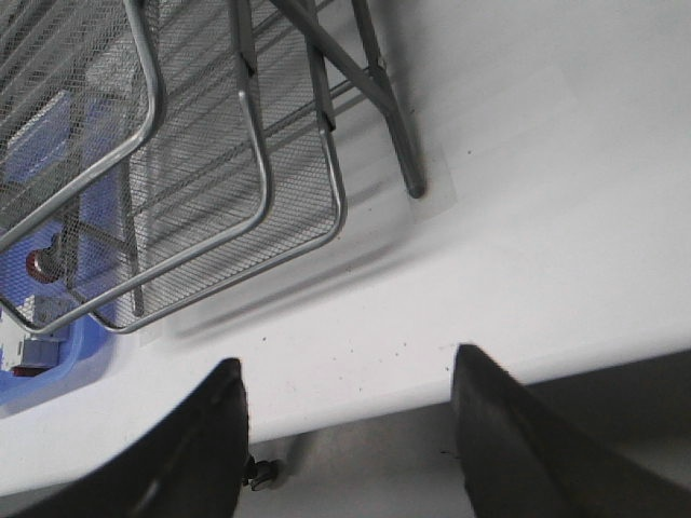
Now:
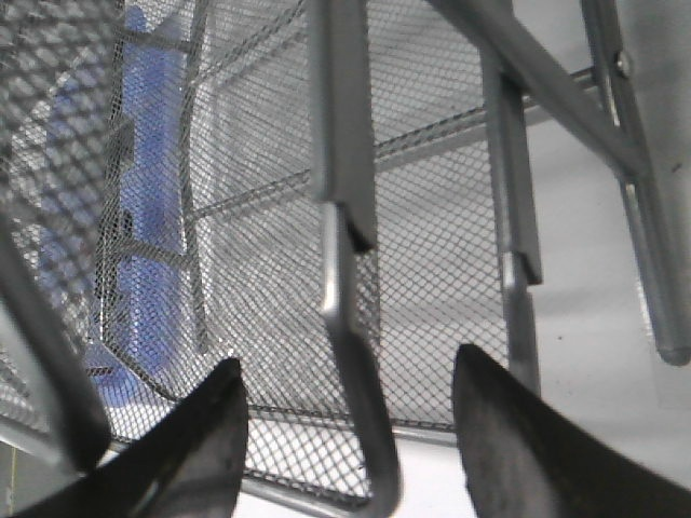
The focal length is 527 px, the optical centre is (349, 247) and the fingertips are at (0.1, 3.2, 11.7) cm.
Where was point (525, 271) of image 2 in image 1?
[327, 122]
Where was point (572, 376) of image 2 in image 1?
[377, 226]
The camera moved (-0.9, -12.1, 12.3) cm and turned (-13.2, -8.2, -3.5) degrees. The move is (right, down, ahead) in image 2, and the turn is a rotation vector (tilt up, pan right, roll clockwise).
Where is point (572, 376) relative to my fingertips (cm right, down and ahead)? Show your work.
Same point in image 1: (377, 226)
Lens distortion: small
Corrected for the turn = (377, 226) rotated by (13.2, 8.2, 3.5) degrees = (462, 104)
Parallax in y = 104 - 376 = -272 px
Pixels from centre = 104 - 247 = -143 px
Depth = (focal length * move down - pixels from centre * move ahead) / parallax = (527 * (-12.1) - (-143) * 12.3) / (-272) = (-6376.7 - (-1758.9)) / (-272) = -4617.8 / (-272) = 17.0 cm
Right of the camera = (x - centre x) * depth / focal length = (572 - 349) * 17.0 / 527 = 7.2 cm
Down from the camera = (y - centre y) * depth / focal length = (376 - 247) * 17.0 / 527 = 4.2 cm
From the fingertips = (right, down, depth) - fingertips = (7.2, 4.2, 17.0) - (0.1, 3.2, 11.7) = (7.1, 1.0, 5.3) cm
Would closing now pinch that exact spot? no
